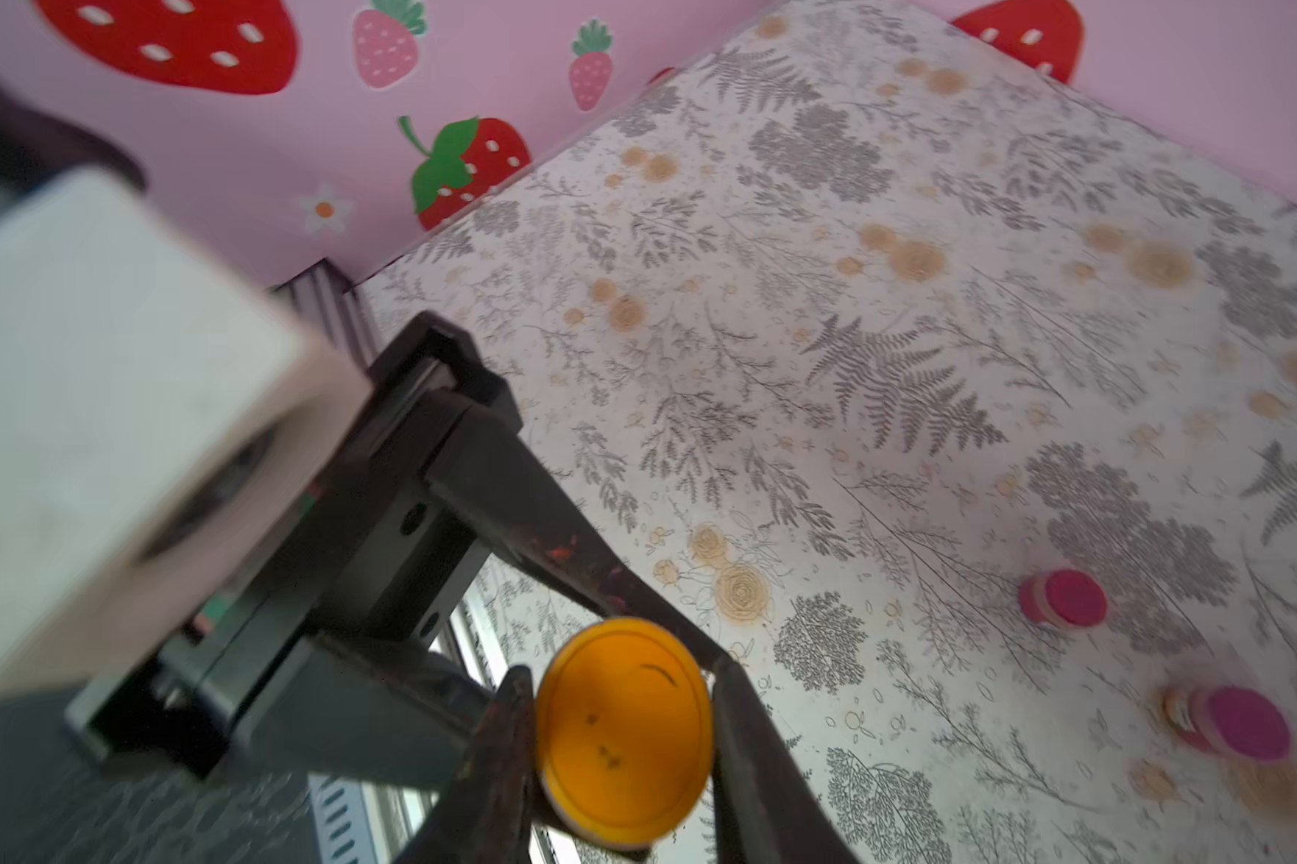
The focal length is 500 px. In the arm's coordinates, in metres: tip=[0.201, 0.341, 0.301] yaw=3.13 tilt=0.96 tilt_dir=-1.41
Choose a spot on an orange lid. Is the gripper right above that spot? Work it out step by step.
Orange lid: at (625, 734)
Spot straight below the gripper: (622, 696)
Offset right in the picture ≈ 0.003 m
Offset up in the picture ≈ -0.005 m
Picture right, in the arm's axes = (cos(yaw), sin(yaw)) = (cos(3.13), sin(3.13)) = (-1.000, 0.012)
Picture up, in the arm's axes = (-sin(yaw), cos(yaw)) = (-0.012, -1.000)
Move = offset right · picture right + offset up · picture up = 0.003 · (-1.000, 0.012) + (-0.005) · (-0.012, -1.000) = (-0.003, 0.005) m
New position = tip + move = (0.201, 0.341) + (-0.003, 0.005) = (0.198, 0.346) m
Length of the move = √((-0.003)² + 0.005²) = 0.006 m
Lined up (within 0.02 m)? 0.006 < 0.02, so yes
